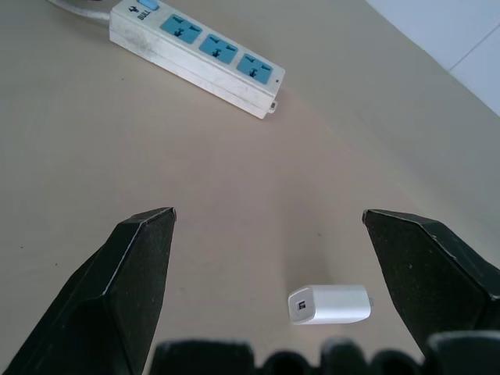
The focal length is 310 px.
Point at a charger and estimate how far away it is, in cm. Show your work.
Position in the image: (329, 305)
Edge pixels: (329, 285), (329, 323)
Size in pixels = 323 - 285 = 38 px
True size ≈ 2.7 cm
Depth = focal length × true size / size in pixels = 310 × 2.7 / 38 = 22.0 cm
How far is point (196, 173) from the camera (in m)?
0.27
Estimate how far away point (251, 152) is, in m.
0.32
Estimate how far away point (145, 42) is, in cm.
29.4
